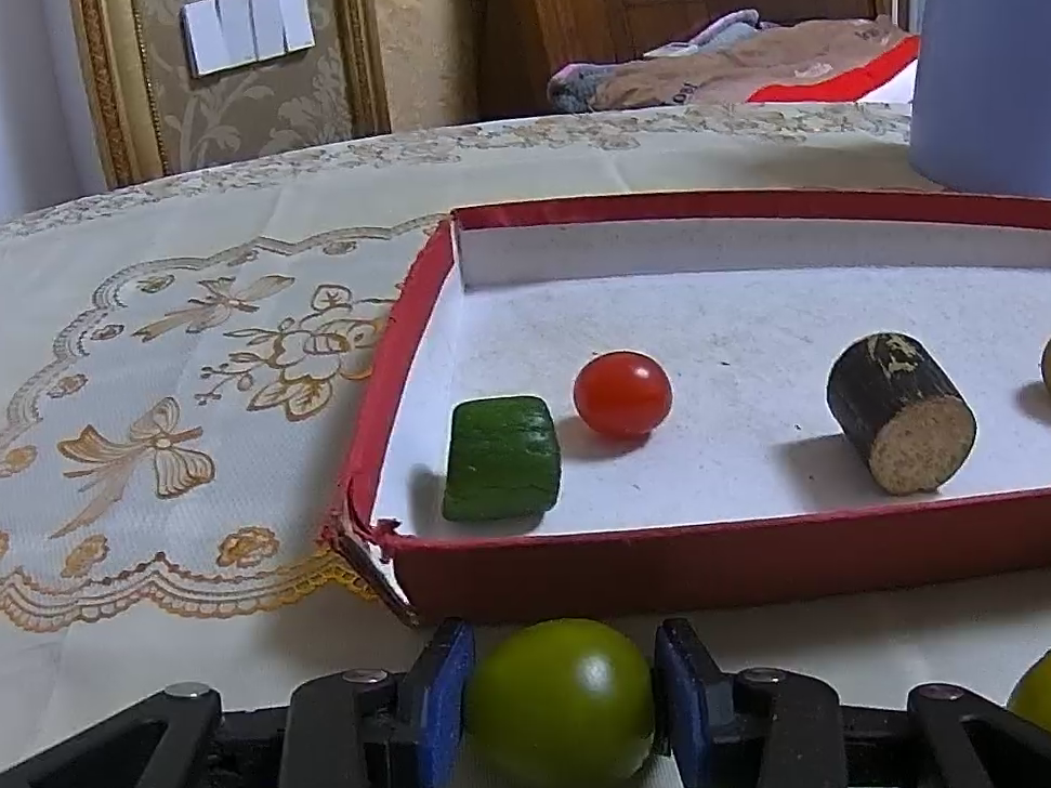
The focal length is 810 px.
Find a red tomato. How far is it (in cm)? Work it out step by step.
Location: (622, 394)
Edge pixels: (574, 394), (671, 394)
Size in the image = 671 - 574 = 97 px
Physical size ≈ 2.8 cm
Depth = focal length * physical size / size in the image = 810 * 2.8 / 97 = 23.4 cm
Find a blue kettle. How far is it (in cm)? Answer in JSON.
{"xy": [1032, 81], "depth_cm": 38.6}
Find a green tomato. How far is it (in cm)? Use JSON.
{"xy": [556, 707], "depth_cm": 12.6}
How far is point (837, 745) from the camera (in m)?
0.08
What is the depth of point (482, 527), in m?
0.21
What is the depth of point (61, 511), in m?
0.23
